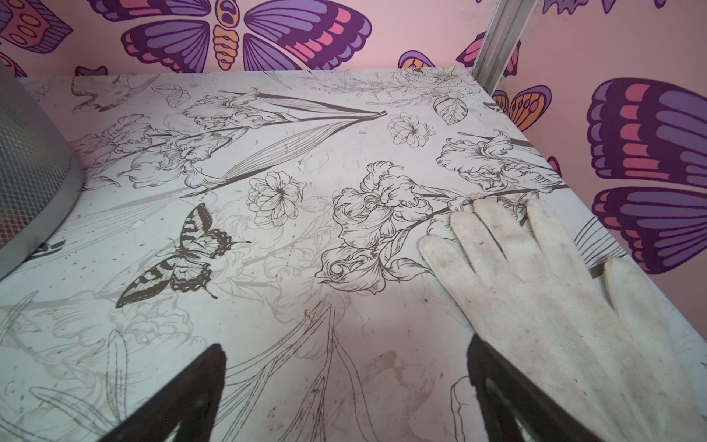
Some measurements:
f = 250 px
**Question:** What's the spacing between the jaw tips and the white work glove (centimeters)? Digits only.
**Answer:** 17.1

